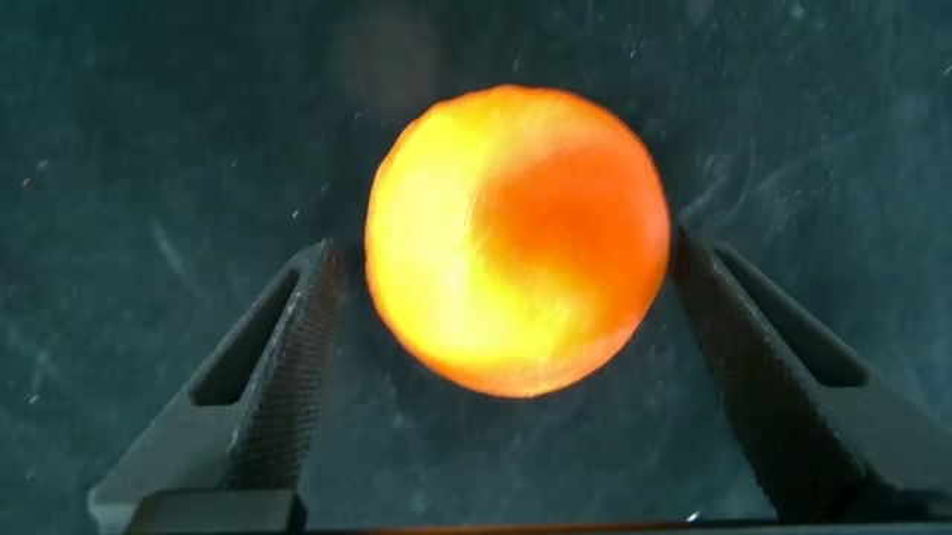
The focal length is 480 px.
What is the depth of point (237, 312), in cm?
13.4
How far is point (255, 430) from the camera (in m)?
0.077
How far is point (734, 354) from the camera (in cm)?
9.5
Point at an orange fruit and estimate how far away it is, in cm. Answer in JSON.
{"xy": [516, 240], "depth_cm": 8.9}
